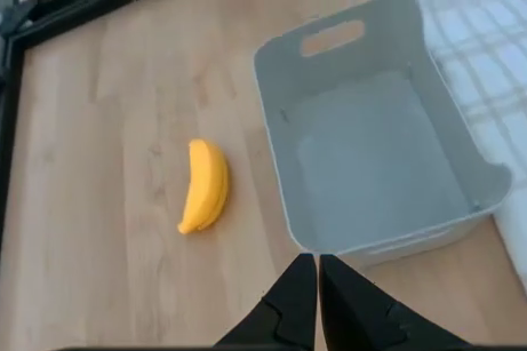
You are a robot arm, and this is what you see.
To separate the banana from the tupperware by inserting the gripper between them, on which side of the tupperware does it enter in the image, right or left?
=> Left
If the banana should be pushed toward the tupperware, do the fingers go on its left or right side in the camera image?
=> Left
